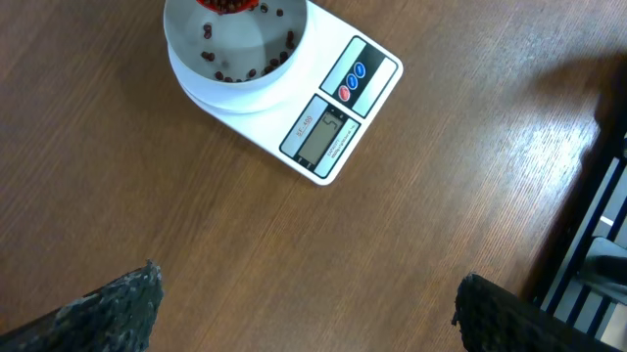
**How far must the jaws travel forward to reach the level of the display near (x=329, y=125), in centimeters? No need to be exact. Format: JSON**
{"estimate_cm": 24}

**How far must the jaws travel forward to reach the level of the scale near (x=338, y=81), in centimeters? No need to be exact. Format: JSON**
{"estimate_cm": 26}

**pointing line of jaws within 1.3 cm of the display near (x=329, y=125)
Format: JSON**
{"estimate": false}

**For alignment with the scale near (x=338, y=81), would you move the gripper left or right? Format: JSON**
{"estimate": "right"}

